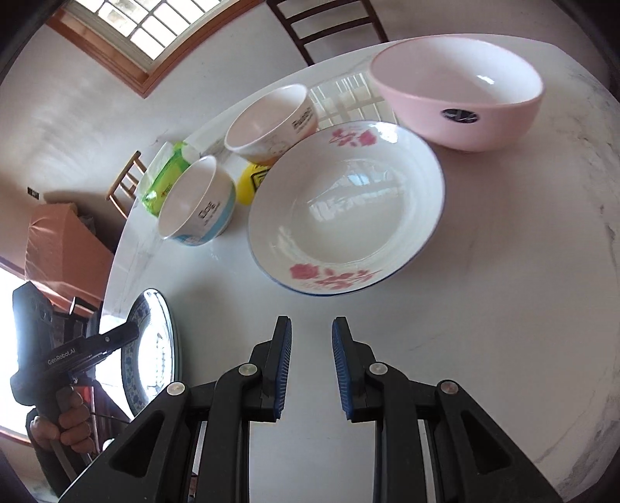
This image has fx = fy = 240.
Q1. What's the depth of the surface at (221, 179) in this frame?
A1. 23.2 centimetres.

Q2. depth check: the surface at (361, 288) vs the surface at (390, 192), which is farther
A2. The surface at (390, 192).

Q3. How far off is the surface at (479, 196) from the surface at (382, 254)?
A3. 9.6 centimetres.

Q4. am i right that the surface at (404, 156) is further from camera than the surface at (479, 196)
Answer yes or no.
A4. Yes.

Q5. What's the distance from my viewpoint to the surface at (382, 254)?
A5. 17.3 centimetres.

